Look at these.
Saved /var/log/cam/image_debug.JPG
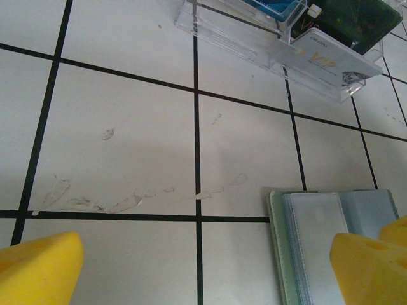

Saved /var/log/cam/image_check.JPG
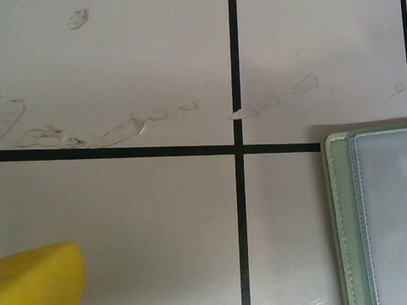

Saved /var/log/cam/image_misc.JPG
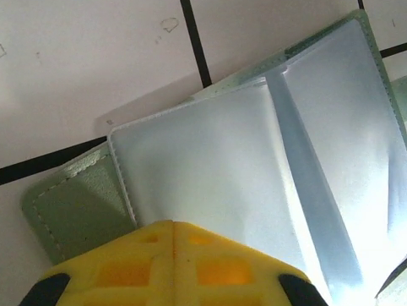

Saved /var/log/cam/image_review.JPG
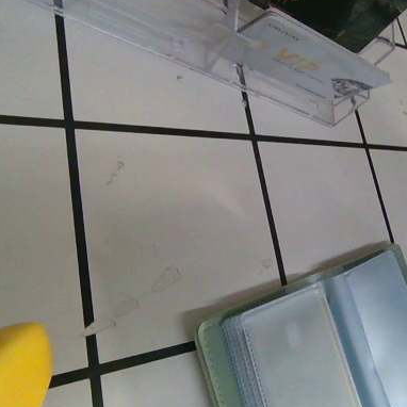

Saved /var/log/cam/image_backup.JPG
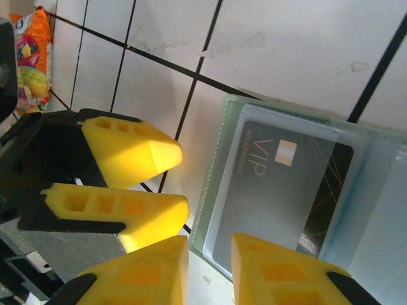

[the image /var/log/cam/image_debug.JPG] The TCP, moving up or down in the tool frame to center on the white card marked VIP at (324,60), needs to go 0.048 meters up.
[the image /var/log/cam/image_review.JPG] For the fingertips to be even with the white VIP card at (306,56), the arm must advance 0.165 meters.
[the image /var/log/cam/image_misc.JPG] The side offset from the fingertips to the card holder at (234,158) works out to 0.020 meters right.
